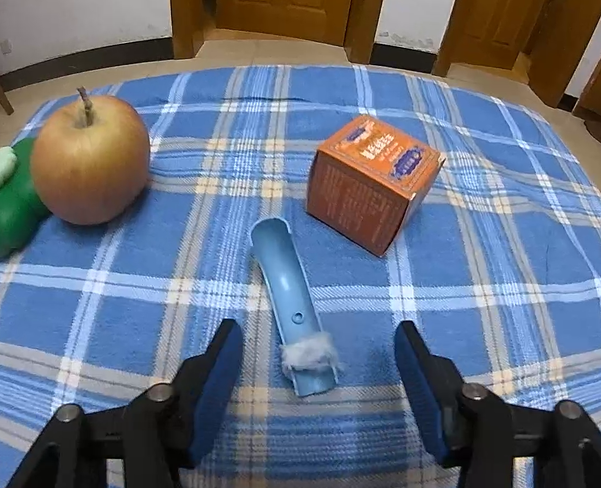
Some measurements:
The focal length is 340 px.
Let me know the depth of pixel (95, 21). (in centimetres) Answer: 118.5 cm.
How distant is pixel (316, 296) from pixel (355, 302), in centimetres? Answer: 1.8 cm.
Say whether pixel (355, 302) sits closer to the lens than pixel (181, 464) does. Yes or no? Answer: No.
